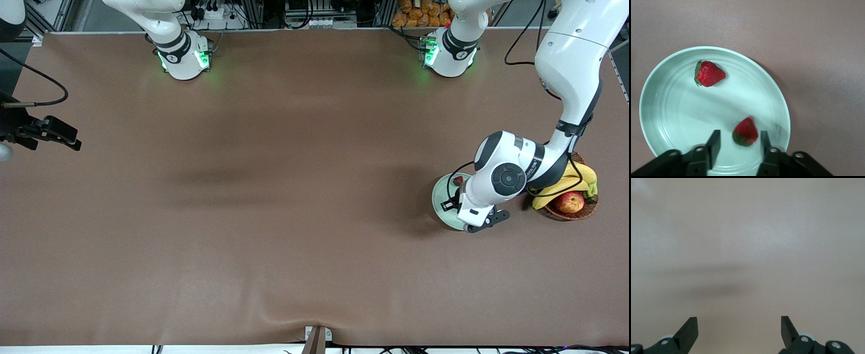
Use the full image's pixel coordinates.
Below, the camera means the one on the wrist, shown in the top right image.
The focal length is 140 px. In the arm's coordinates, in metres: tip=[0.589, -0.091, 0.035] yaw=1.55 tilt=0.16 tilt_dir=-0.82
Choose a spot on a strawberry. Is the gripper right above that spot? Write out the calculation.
Strawberry: pixel (745, 132)
Going straight down, the gripper lands at: (742, 136)
Error right in the image ≈ 0.004 m
Error up in the image ≈ 0.006 m
Image right, in the arm's axes = (cos(yaw), sin(yaw)) = (cos(1.55), sin(1.55)) = (0.021, 1.000)
Image up, in the arm's axes = (-sin(yaw), cos(yaw)) = (-1.000, 0.021)
Move = error right · image right + error up · image up = 0.004 · (0.021, 1.000) + 0.006 · (-1.000, 0.021) = (-0.006, 0.004) m
New position = tip + move = (0.589, -0.091) + (-0.006, 0.004) = (0.583, -0.087) m
Length of the move = √((-0.006)² + 0.004²) = 0.007 m
Lined up (within 0.02 m)? 0.007 < 0.02, so yes
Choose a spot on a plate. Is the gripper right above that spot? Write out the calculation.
Plate: pixel (671, 110)
Going straight down, the gripper lands at: (742, 136)
Error right in the image ≈ -0.106 m
Error up in the image ≈ 0.027 m
Image right, in the arm's axes = (cos(yaw), sin(yaw)) = (cos(1.55), sin(1.55)) = (0.021, 1.000)
Image up, in the arm's axes = (-sin(yaw), cos(yaw)) = (-1.000, 0.021)
Move = error right · image right + error up · image up = -0.106 · (0.021, 1.000) + 0.027 · (-1.000, 0.021) = (-0.029, -0.105) m
New position = tip + move = (0.589, -0.091) + (-0.029, -0.105) = (0.560, -0.196) m
Length of the move = √((-0.029)² + (-0.105)²) = 0.109 m
Lined up (within 0.02 m)? 0.109 ≥ 0.02, so no
